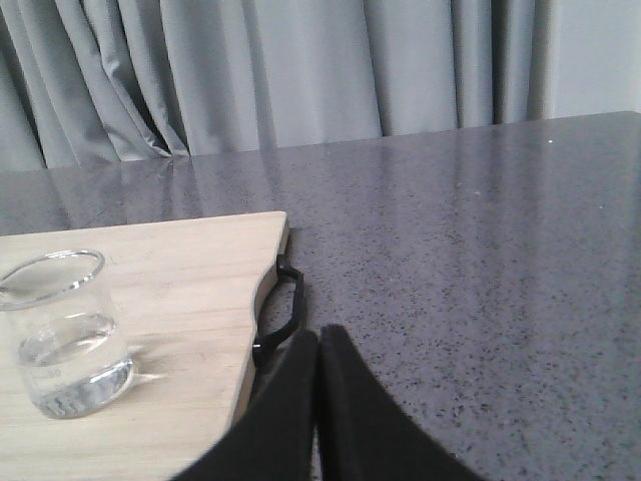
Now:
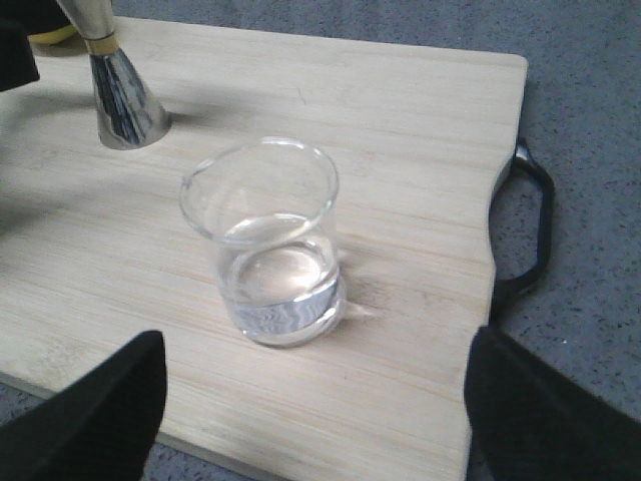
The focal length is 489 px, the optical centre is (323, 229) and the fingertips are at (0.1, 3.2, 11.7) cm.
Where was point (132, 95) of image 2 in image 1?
out of view
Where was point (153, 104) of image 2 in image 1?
out of view
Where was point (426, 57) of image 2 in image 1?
[212, 223]
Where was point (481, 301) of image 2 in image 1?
[244, 346]
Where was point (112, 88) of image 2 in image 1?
out of view
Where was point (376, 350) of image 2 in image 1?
[160, 396]
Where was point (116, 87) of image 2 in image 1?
out of view
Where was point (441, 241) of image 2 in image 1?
[217, 321]
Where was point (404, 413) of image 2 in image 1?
[179, 426]
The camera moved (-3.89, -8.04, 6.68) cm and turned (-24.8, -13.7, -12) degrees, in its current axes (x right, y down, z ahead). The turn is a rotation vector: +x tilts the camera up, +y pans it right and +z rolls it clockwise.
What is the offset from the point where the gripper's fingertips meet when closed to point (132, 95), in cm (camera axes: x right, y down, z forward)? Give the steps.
Match in image 1: out of view, so can't triangulate
Estimated depth ≈ 26.1 cm
Right of the camera = (x − centre x) × depth ÷ focal length = (132 − 323) × 26.1 ÷ 489 = -10.2 cm
Down from the camera = (y − centre y) × depth ÷ focal length = (95 − 229) × 26.1 ÷ 489 = -7.2 cm
From the fingertips = (right, down, depth) − fingertips = (-10.2, -7.2, 26.1) − (0.1, 3.2, 11.7) = (-10.3, -10.4, 14.4) cm
Would closing now pinch that exact spot? no
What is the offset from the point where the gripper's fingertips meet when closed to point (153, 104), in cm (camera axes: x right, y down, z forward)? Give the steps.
Match in image 1: out of view, so can't triangulate
Estimated depth ≈ 27.4 cm
Right of the camera = (x − centre x) × depth ÷ focal length = (153 − 323) × 27.4 ÷ 489 = -9.5 cm
Down from the camera = (y − centre y) × depth ÷ focal length = (104 − 229) × 27.4 ÷ 489 = -7.0 cm
From the fingertips = (right, down, depth) − fingertips = (-9.5, -7.0, 27.4) − (0.1, 3.2, 11.7) = (-9.6, -10.2, 15.7) cm
Would closing now pinch that exact spot? no
